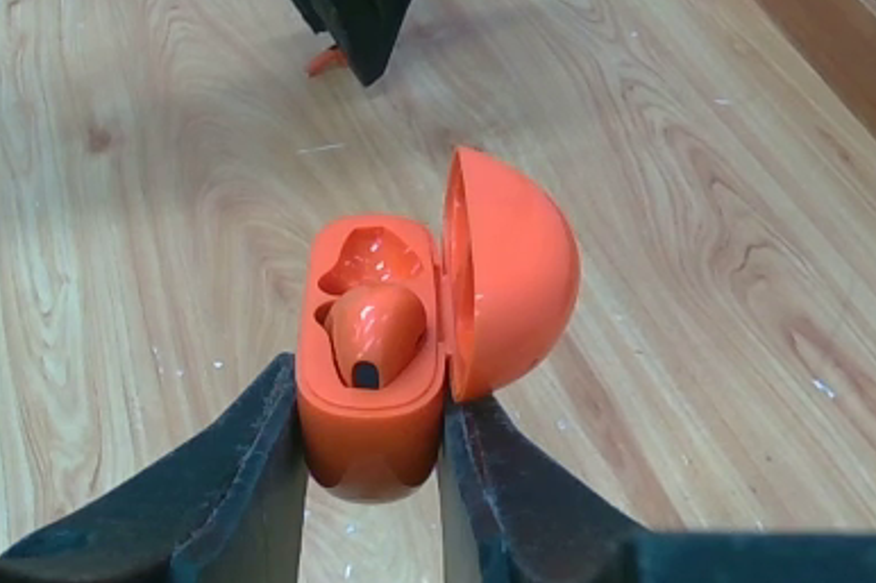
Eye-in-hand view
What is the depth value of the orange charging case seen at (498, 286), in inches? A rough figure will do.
It's about 4 inches away.

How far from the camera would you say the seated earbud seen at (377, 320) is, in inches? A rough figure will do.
I'd say 5 inches.

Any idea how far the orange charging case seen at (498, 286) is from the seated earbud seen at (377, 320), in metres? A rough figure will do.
About 0.02 metres apart.

